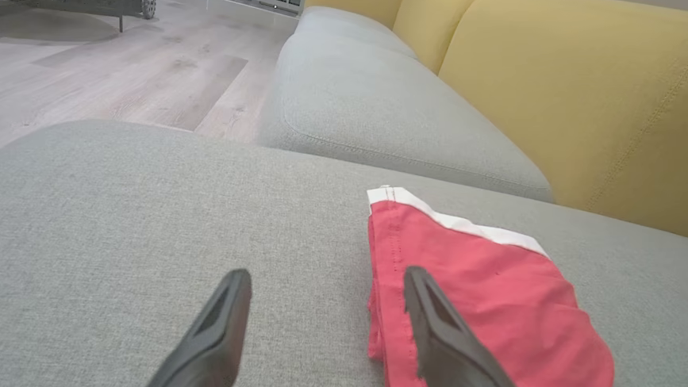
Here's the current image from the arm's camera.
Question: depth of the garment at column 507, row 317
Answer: 8.8 inches

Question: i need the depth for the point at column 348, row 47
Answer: 51.8 inches

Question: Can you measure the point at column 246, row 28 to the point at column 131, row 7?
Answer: 37.9 inches

